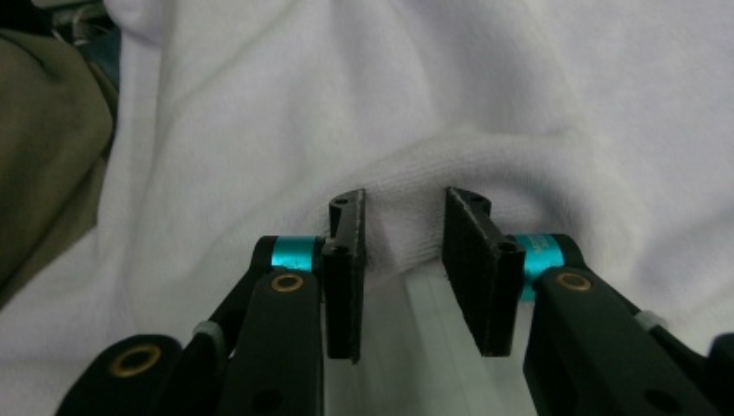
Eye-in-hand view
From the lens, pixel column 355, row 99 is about 15 cm away.
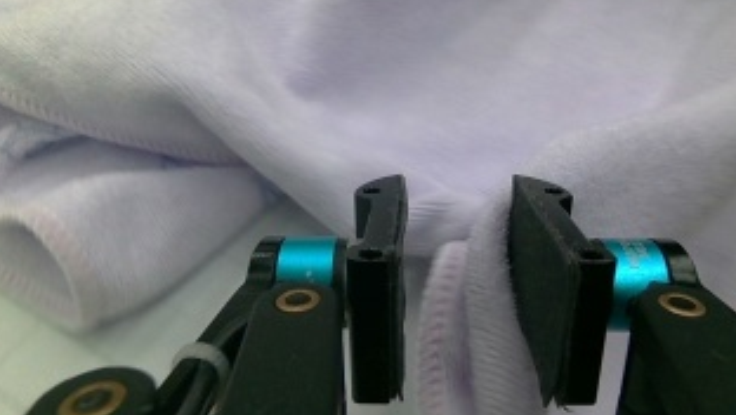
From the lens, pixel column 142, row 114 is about 15 cm away.
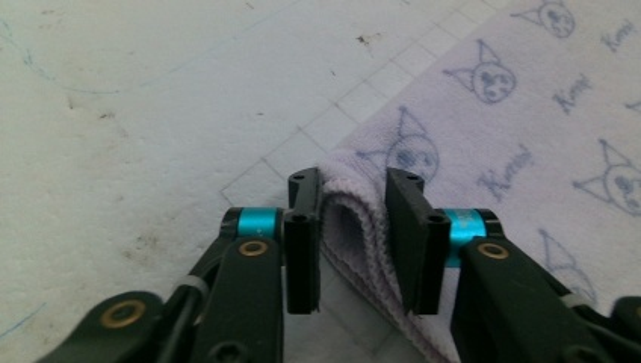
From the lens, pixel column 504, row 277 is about 6 cm away.
